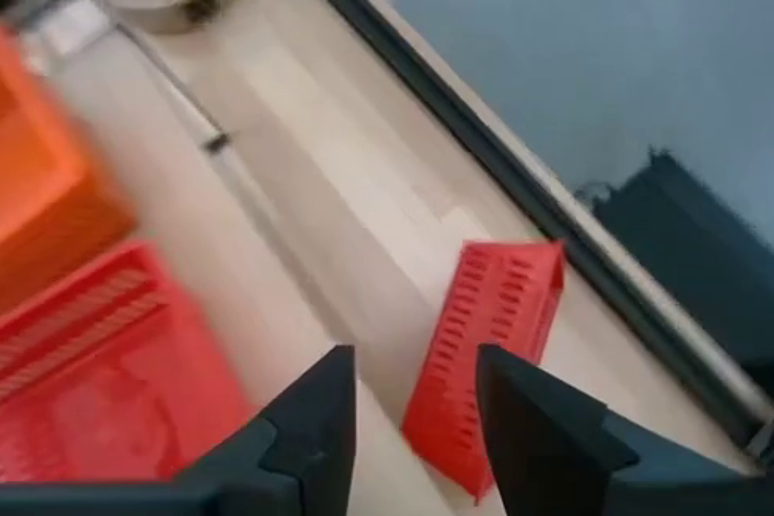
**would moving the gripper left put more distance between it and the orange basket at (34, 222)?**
No

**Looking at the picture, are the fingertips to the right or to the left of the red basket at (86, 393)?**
Right

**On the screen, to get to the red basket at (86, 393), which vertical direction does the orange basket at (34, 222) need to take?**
Down

